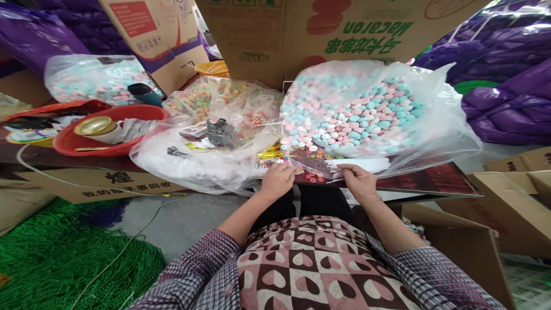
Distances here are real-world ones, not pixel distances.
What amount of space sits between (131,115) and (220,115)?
338 mm

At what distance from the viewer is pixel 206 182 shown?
0.38 m

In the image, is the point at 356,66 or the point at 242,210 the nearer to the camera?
the point at 242,210

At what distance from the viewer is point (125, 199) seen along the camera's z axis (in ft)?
3.23

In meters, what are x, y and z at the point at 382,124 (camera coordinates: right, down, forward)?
(0.306, -0.112, 0.377)

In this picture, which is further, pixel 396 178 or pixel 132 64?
pixel 132 64

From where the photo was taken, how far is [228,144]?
398 millimetres

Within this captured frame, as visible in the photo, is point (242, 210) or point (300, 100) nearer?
point (242, 210)

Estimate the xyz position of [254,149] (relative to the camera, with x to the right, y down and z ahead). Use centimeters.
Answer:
(-5.2, -2.1, 36.1)

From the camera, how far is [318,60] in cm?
50.3

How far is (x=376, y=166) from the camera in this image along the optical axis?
1.304 feet

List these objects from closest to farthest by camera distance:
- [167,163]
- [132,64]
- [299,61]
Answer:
[167,163] → [299,61] → [132,64]

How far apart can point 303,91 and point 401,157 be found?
0.39 meters

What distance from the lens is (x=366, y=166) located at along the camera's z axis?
0.40m

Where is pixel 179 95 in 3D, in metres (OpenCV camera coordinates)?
(-0.361, -0.301, 0.515)

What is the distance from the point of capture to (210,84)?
1.682 feet

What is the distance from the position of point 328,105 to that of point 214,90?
42.7 cm

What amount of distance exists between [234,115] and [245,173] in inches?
9.33

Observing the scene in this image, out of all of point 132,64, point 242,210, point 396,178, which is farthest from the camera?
point 132,64

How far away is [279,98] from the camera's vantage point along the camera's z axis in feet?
1.86

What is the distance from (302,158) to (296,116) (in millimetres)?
183

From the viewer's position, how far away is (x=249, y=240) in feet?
1.01

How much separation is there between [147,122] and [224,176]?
1.359 ft
